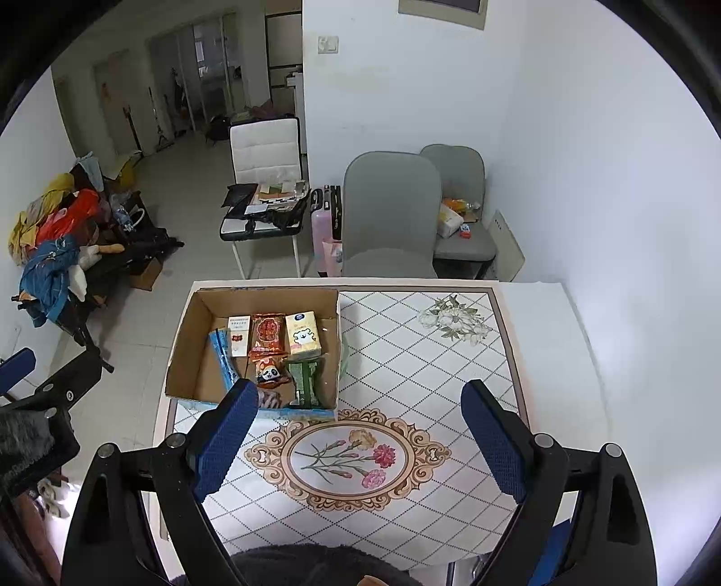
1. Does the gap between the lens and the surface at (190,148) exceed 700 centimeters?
No.
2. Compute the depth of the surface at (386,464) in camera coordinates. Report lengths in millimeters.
Around 464 millimeters.
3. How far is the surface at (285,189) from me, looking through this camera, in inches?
Around 53.6 inches.
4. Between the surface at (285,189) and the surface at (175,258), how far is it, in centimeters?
Around 103.6 centimeters.
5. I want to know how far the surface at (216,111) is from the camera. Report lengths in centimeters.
Around 303.0 centimeters.
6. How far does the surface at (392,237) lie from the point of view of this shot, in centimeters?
Around 110.5 centimeters.
